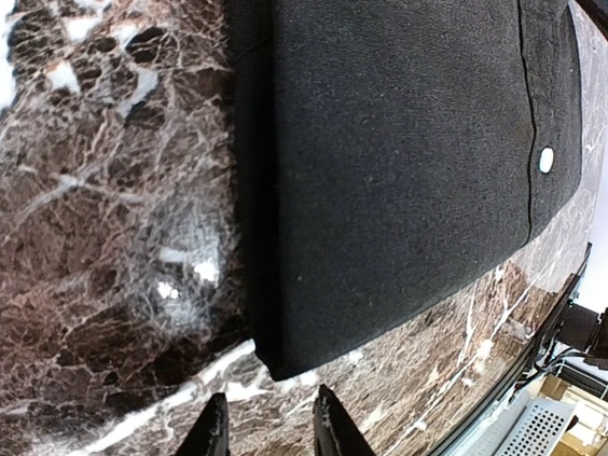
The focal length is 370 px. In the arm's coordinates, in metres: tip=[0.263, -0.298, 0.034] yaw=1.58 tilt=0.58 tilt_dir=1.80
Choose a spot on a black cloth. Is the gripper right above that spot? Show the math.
Black cloth: at (409, 80)
Going straight down, the gripper lands at: (237, 368)
Gap right in the picture ~ 0.055 m
Gap up in the picture ~ 0.086 m
Picture right, in the arm's axes = (cos(yaw), sin(yaw)) = (cos(1.58), sin(1.58)) = (-0.009, 1.000)
Picture up, in the arm's axes = (-sin(yaw), cos(yaw)) = (-1.000, -0.009)
Move = gap right * picture right + gap up * picture up = 0.055 * (-0.009, 1.000) + 0.086 * (-1.000, -0.009) = (-0.086, 0.054) m
New position = tip + move = (0.263, -0.298) + (-0.086, 0.054) = (0.177, -0.244) m
Distance to move = sqrt((-0.086)**2 + 0.054**2) = 0.102 m
Lined up (within 0.02 m)? 0.102 >= 0.02, so no
